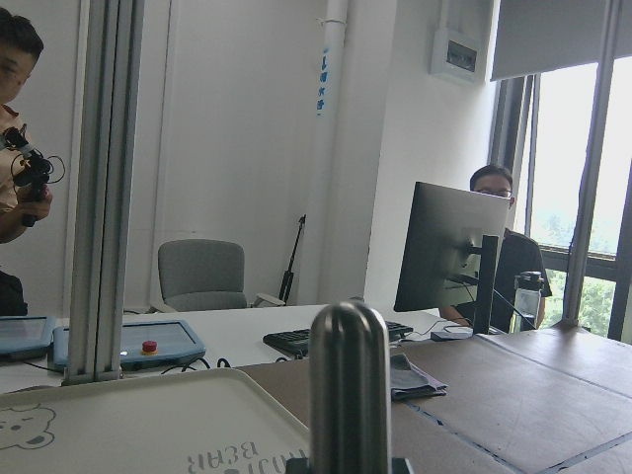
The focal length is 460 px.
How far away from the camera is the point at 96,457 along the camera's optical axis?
0.460 metres

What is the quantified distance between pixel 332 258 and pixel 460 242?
1.490 m

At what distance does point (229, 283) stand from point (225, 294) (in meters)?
0.063

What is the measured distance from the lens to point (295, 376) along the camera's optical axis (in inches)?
28.67

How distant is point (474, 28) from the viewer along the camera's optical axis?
2.753 meters

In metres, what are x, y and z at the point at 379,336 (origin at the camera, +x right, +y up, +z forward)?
(0.016, -0.024, 0.113)

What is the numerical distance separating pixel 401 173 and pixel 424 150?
22.0 cm

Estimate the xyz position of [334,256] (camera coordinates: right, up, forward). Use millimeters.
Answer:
(104, -98, 2692)

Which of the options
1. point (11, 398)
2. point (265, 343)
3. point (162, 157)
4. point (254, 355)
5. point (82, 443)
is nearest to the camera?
point (82, 443)

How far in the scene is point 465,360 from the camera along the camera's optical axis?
35.16 inches

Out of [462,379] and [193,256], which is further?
[193,256]

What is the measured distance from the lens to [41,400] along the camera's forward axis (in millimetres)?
553

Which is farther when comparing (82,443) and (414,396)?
(414,396)

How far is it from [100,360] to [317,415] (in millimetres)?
584

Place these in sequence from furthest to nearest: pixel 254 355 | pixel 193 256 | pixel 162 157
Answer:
pixel 162 157
pixel 193 256
pixel 254 355

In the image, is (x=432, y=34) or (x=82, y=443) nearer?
(x=82, y=443)

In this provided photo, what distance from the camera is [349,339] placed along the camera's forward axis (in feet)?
0.361

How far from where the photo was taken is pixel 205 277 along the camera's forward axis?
2.184 meters

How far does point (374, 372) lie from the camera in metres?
0.110

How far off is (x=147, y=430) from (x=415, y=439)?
0.320 m

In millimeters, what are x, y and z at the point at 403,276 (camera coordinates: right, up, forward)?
(208, -89, 1098)

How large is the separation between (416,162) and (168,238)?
57.83 inches

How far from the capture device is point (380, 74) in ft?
8.051
